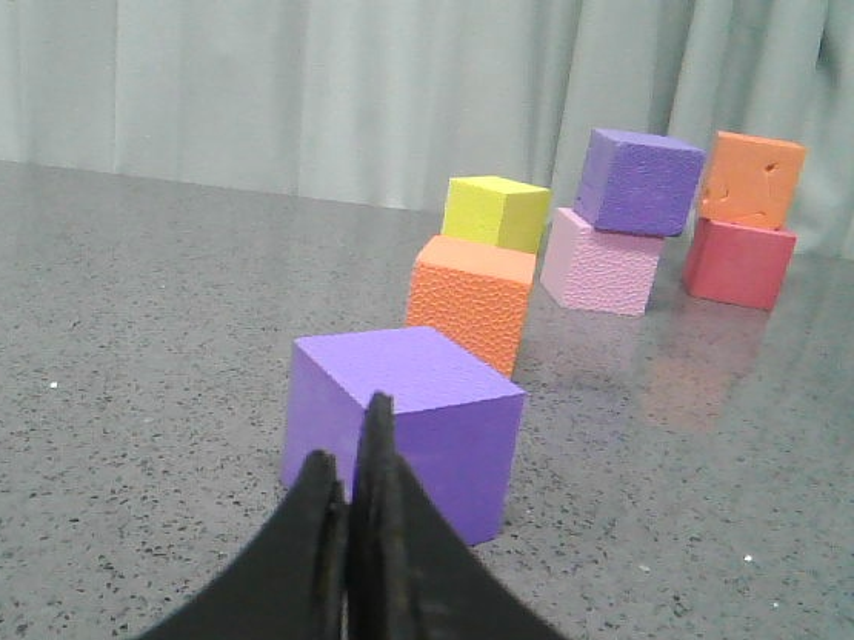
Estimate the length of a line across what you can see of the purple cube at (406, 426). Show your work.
Actual size ≈ 8.2 cm
Endpoints: (288, 403), (514, 448)
Size in pixels = √((514 − 288)² + (448 − 403)²) = 230 px
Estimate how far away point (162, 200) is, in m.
0.680
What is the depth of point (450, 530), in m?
0.094
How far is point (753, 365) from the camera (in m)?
0.471
